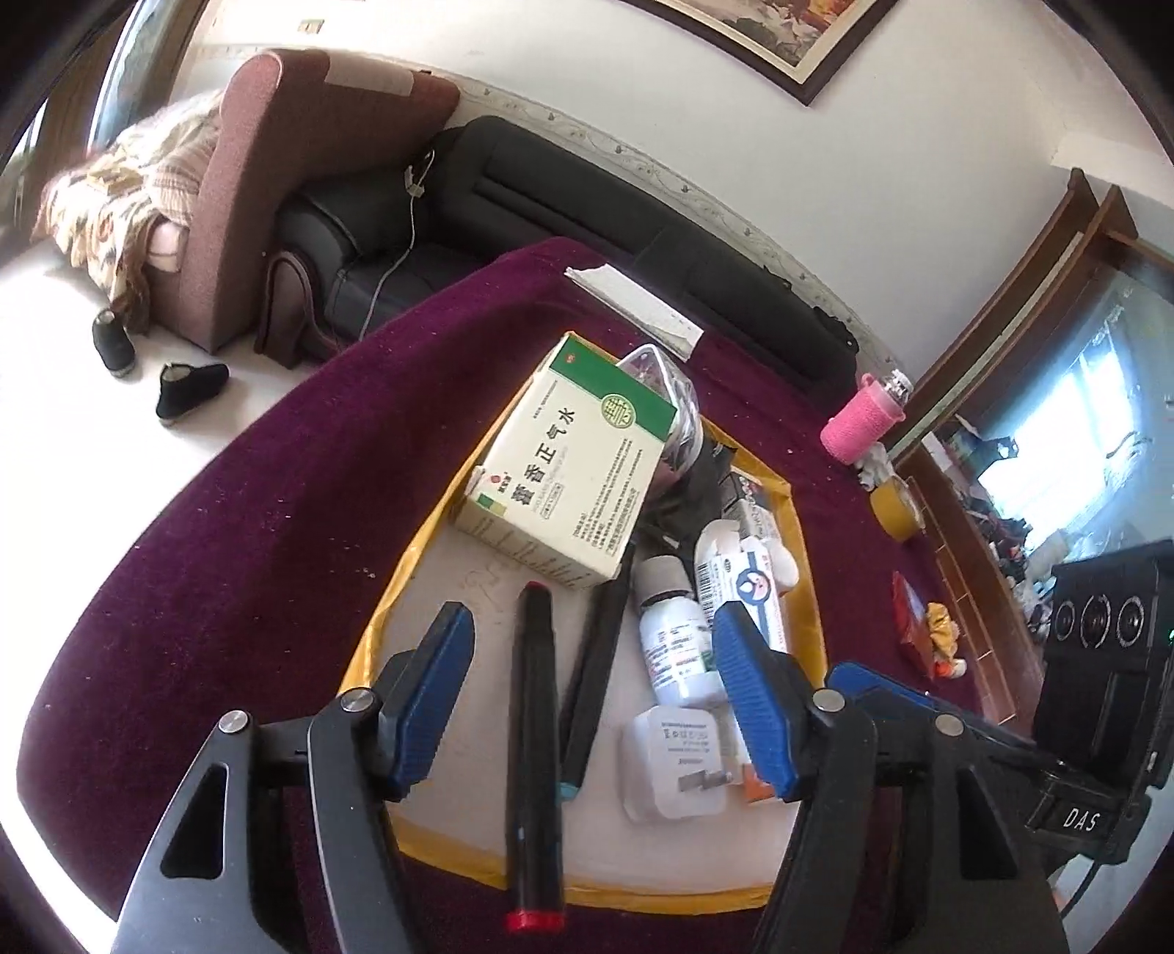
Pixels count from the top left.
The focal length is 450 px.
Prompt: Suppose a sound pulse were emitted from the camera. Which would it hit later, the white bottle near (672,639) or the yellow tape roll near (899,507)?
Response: the yellow tape roll

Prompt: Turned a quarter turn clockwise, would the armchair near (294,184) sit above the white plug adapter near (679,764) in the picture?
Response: yes

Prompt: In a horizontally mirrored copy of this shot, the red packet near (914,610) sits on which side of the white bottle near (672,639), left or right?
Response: left

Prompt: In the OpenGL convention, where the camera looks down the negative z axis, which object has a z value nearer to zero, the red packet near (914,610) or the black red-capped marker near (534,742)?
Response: the black red-capped marker

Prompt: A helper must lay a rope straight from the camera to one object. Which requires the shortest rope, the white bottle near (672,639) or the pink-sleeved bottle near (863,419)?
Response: the white bottle

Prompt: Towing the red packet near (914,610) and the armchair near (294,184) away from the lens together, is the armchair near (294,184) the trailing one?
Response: no

